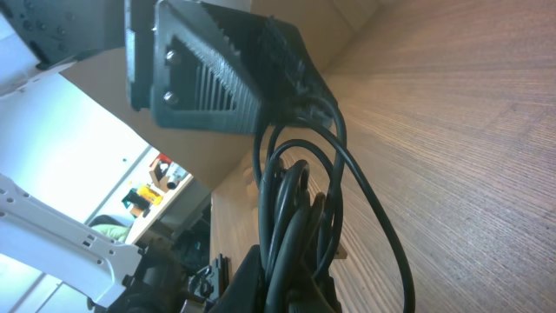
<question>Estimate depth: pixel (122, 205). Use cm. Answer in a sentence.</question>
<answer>It's 238.8 centimeters away.</answer>
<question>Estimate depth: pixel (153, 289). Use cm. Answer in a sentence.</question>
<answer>It's 35.8 centimeters away.</answer>
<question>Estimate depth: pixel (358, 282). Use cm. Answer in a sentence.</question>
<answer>It's 30.1 centimeters away.</answer>
